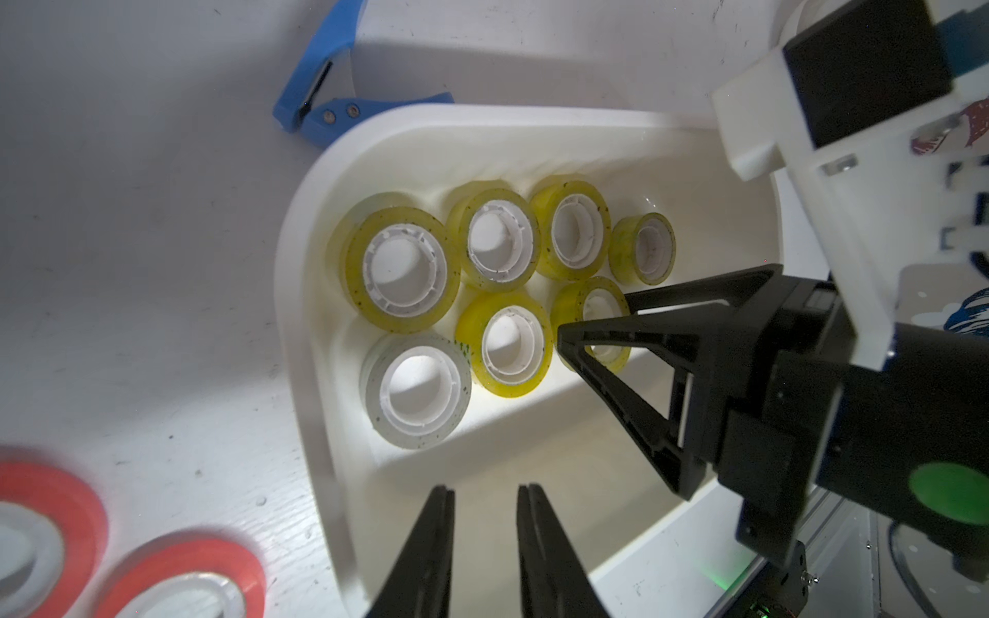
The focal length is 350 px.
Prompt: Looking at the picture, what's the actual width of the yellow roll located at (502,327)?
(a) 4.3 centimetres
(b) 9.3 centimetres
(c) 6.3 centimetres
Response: (a) 4.3 centimetres

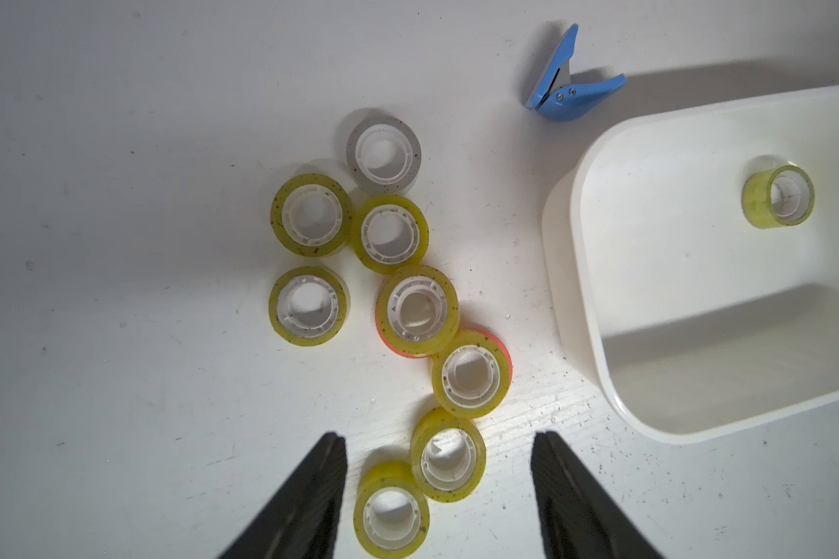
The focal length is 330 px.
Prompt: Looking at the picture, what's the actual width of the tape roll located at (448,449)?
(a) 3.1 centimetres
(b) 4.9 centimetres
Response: (b) 4.9 centimetres

